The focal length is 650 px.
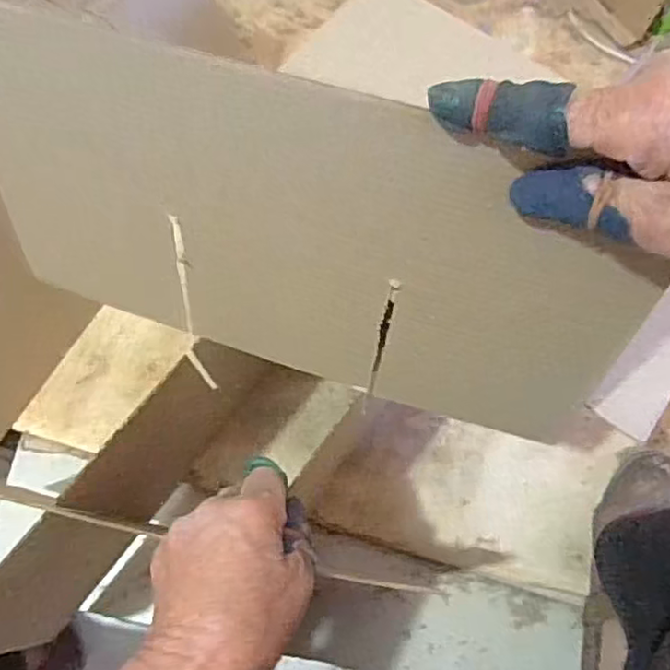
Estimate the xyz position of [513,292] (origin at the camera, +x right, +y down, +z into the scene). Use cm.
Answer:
(8.0, -1.9, 29.0)

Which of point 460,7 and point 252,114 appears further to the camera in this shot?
point 460,7

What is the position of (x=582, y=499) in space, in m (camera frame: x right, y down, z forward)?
(0.193, 0.128, 0.517)

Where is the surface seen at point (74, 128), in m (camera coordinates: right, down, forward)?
(-0.119, -0.094, 0.287)

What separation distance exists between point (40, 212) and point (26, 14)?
0.113 metres

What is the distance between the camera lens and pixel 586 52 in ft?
2.106

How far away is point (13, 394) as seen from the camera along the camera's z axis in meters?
0.521

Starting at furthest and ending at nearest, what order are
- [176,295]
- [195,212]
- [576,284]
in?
[176,295], [195,212], [576,284]

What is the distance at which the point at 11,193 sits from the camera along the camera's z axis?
33.6 centimetres

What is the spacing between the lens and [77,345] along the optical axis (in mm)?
561

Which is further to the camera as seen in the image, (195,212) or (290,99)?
(195,212)

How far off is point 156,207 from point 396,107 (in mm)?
134

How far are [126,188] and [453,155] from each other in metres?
0.157

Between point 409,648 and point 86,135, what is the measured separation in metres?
0.419

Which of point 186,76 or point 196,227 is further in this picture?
point 196,227

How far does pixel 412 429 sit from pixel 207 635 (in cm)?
26.8

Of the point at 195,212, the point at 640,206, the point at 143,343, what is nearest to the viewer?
the point at 640,206

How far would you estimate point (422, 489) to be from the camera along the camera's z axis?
1.687ft

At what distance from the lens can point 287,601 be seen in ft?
0.980

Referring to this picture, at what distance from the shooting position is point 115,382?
561 millimetres

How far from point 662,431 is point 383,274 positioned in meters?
0.335

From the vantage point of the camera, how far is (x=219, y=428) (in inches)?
20.76

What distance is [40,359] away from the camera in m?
0.532
